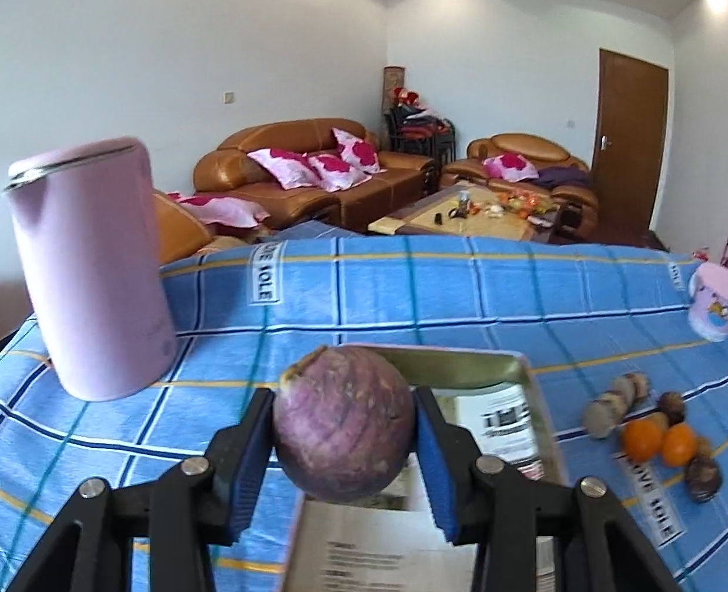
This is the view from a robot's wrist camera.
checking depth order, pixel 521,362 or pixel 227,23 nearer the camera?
pixel 521,362
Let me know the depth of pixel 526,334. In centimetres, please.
roughly 36 centimetres
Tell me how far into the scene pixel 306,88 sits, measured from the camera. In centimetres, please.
roughly 288 centimetres
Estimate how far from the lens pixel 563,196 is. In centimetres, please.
roughly 278 centimetres
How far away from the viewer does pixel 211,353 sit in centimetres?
roughly 32 centimetres
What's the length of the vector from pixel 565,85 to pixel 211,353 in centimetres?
roughly 442 centimetres
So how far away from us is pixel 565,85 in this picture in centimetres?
roughly 307 centimetres
